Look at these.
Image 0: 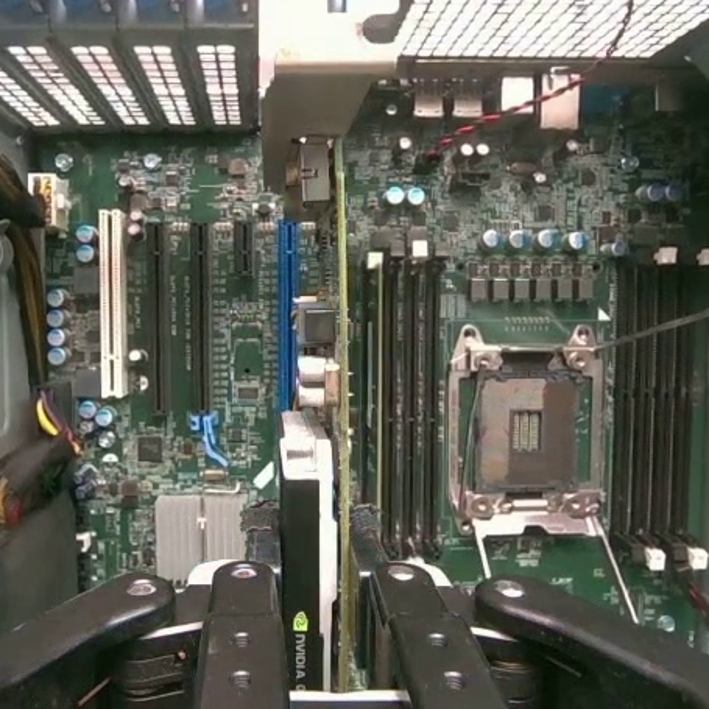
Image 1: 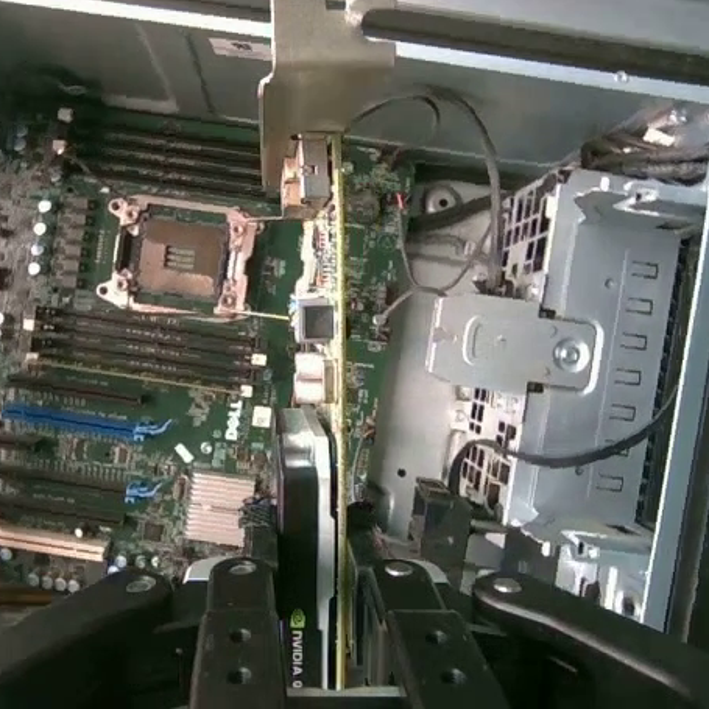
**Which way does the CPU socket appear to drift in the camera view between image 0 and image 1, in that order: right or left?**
left

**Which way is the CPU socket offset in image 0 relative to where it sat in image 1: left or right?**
right

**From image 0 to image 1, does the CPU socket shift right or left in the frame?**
left

